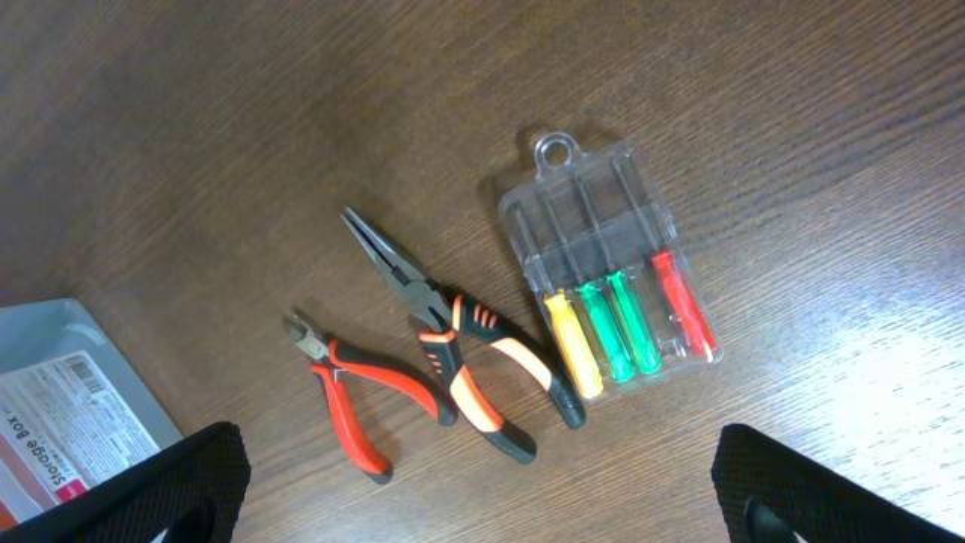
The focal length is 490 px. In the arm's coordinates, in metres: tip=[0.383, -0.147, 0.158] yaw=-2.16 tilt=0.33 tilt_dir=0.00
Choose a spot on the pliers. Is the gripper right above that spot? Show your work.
Pliers: pixel (463, 317)
Going straight down, the gripper lands at: (538, 292)
Error right in the image ≈ -0.037 m
Error up in the image ≈ -0.014 m
Image right, in the arm's axes = (cos(yaw), sin(yaw)) = (cos(-2.16), sin(-2.16)) = (-0.556, -0.831)
Image up, in the arm's axes = (-sin(yaw), cos(yaw)) = (0.831, -0.556)
Move = error right * image right + error up * image up = -0.037 * (-0.556, -0.831) + (-0.014) * (0.831, -0.556) = (0.009, 0.039) m
New position = tip + move = (0.383, -0.147) + (0.009, 0.039) = (0.392, -0.108) m
Length of the move = sqrt(0.009^2 + 0.039^2) = 0.040 m
Lined up (within 0.02 m)? 0.040 >= 0.02, so no
